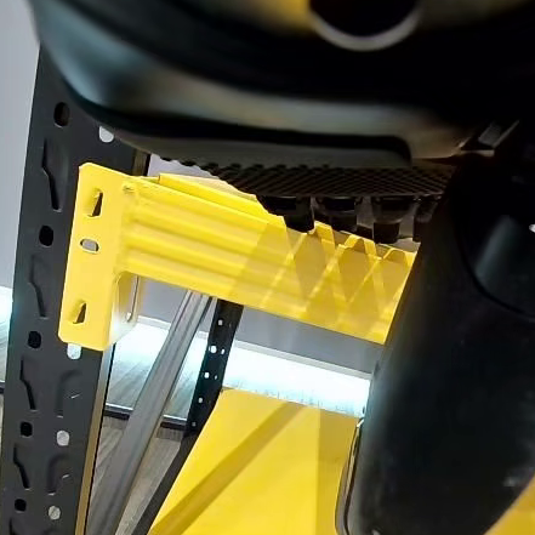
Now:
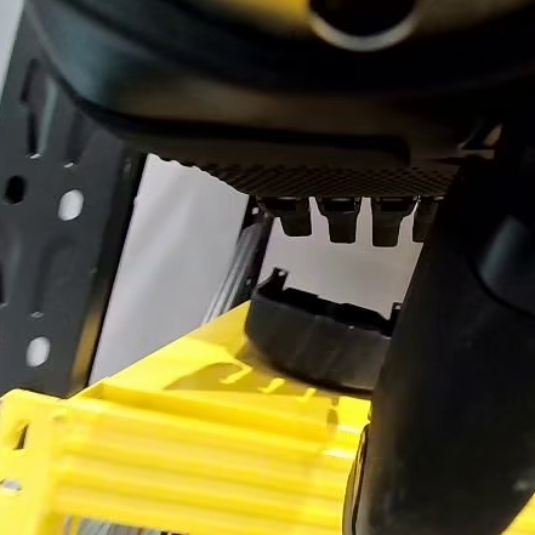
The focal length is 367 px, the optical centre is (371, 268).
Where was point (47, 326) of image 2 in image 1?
hidden
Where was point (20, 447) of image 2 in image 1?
[96, 213]
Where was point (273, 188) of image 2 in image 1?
on the gripper
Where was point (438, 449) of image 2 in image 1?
on the gripper
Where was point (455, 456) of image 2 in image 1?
on the gripper
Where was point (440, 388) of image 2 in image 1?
on the gripper
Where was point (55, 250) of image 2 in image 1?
hidden
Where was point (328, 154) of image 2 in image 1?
on the gripper
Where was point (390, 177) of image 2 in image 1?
on the gripper
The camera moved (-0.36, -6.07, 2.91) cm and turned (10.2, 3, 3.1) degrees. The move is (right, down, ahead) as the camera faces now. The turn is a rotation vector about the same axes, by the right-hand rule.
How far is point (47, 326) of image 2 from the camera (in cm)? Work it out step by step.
In image 1: hidden, so can't triangulate
Estimated depth ≈ 16.0 cm
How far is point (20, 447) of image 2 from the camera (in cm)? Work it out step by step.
In image 1: (96, 213)
Lens distortion: small
With the camera's turn undone = (96, 213) rotated by (-10.2, -3, -3.1) degrees = (66, 294)
Disparity in y = 294 − 447 = -153 px
Pixels from centre = 294 − 268 = 26 px
Depth = (focal length × move down − pixels from centre × move ahead) ÷ disparity = (367 × (-6.07) − 26 × 2.91) ÷ (-153) = (-2227.69 − 75.66) ÷ (-153) = -2303.35 ÷ (-153) = 15.1 cm
